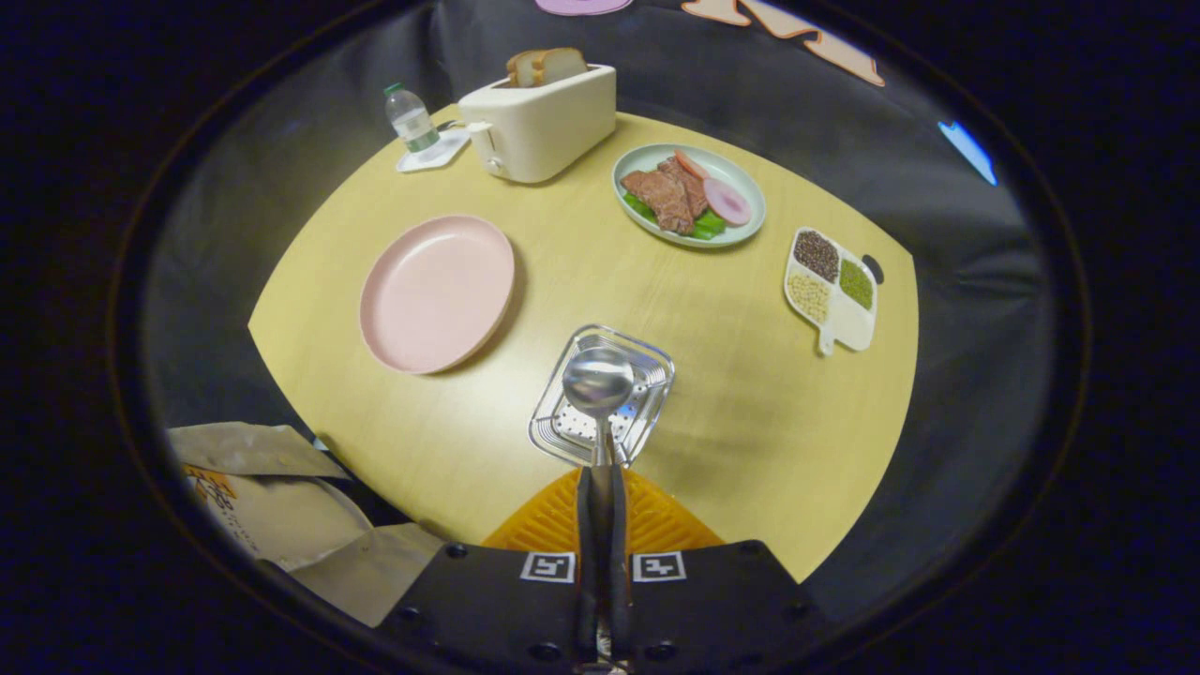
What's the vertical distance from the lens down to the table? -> 11.9 inches
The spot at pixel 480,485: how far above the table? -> 0.0 inches
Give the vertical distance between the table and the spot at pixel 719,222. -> 0.9 inches
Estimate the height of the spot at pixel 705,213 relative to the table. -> 0.9 inches
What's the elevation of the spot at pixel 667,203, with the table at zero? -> 1.8 inches
